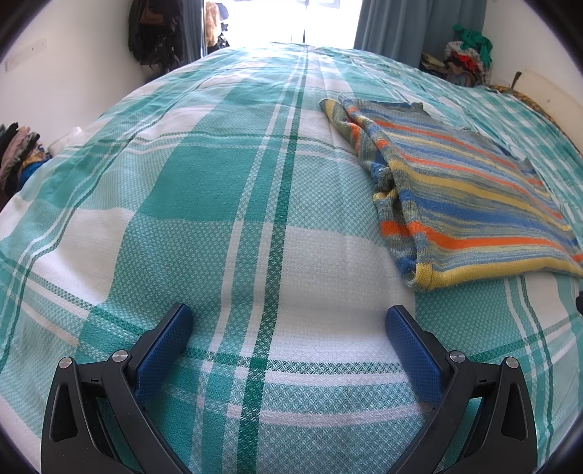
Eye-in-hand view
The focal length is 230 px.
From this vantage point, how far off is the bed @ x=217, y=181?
The bed @ x=217, y=181 lies at roughly 140 mm from the camera.

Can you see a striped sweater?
Yes.

